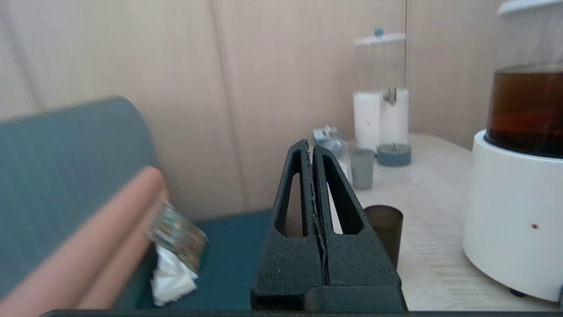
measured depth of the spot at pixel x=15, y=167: 59.9 cm
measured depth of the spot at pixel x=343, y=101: 138.0 cm
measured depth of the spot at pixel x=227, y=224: 135.1 cm
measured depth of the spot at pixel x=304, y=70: 131.1 cm
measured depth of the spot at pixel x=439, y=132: 144.4 cm
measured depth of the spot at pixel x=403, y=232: 65.7 cm
